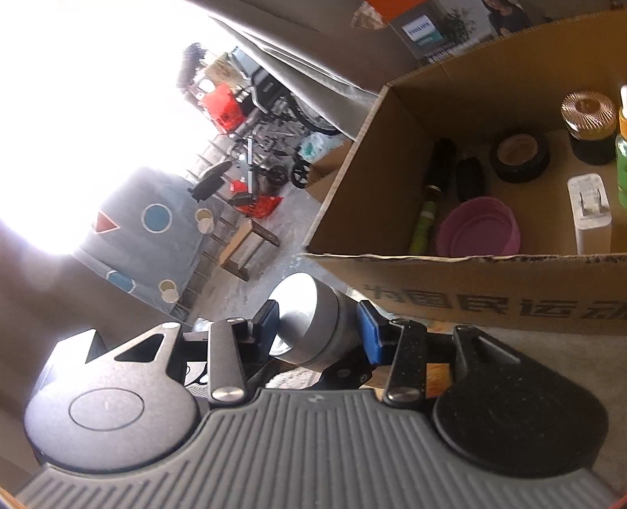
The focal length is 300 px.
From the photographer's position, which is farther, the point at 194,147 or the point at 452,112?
the point at 194,147

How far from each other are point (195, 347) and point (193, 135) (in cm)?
238.5

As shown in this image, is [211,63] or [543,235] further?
[211,63]

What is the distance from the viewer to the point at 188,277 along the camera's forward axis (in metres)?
2.158

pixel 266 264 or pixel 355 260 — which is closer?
pixel 355 260

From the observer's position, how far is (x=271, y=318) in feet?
0.408

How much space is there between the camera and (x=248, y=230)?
1.609 meters

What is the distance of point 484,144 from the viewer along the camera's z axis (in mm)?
285

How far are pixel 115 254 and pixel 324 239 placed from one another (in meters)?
2.180

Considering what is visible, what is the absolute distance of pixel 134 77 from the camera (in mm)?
1664

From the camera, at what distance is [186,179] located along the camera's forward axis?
2.110 m

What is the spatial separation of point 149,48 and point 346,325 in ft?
8.170

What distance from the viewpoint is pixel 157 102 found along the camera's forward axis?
72.85 inches

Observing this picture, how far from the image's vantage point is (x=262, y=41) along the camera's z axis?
101.9cm

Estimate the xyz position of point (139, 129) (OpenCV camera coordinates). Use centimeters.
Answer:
(-131.8, -92.2, 182.5)

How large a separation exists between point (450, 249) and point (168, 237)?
2174mm

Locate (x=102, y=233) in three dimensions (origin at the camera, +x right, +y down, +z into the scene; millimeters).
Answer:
(-1533, -133, 1775)

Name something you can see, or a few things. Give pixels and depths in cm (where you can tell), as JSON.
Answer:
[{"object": "black tape roll", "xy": [518, 155], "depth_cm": 23.0}, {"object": "cap", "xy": [303, 312], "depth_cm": 13.0}, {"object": "green dropper bottle", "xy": [625, 165]}, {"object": "white charger", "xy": [589, 217]}, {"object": "gold-lidded jar", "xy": [586, 121]}, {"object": "pink bowl", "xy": [478, 226], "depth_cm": 23.4}]
